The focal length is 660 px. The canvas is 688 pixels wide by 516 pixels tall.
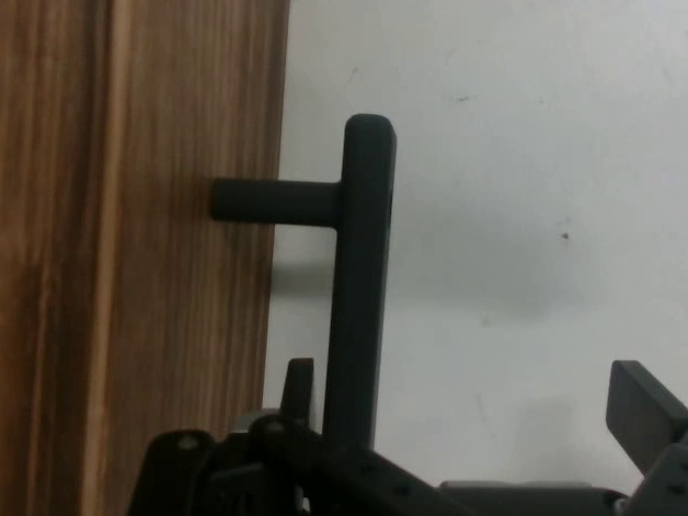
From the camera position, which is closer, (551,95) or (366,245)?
(366,245)

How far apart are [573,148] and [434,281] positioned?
0.243ft

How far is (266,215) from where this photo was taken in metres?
0.21

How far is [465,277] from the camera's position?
10.47 inches

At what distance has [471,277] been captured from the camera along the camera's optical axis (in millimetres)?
265

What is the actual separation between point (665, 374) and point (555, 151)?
0.09 meters

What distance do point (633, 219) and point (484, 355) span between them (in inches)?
3.01

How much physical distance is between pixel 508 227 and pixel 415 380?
0.238 feet

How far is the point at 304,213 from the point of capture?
0.676 feet

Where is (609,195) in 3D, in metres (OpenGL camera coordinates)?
(0.101, 0.024, -0.254)

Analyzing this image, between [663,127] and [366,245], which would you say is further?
[663,127]

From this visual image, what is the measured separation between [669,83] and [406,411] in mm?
162

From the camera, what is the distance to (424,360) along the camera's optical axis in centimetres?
27.0

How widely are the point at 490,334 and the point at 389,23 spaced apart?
0.13 meters

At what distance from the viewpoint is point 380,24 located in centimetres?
27.4

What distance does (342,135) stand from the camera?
0.28 metres

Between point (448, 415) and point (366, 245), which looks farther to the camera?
point (448, 415)

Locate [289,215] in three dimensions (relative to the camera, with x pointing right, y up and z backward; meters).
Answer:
(-0.017, 0.013, -0.207)

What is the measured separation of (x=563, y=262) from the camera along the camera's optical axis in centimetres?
25.8

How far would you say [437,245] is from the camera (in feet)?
0.88

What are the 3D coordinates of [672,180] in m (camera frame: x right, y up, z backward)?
(0.122, 0.029, -0.249)
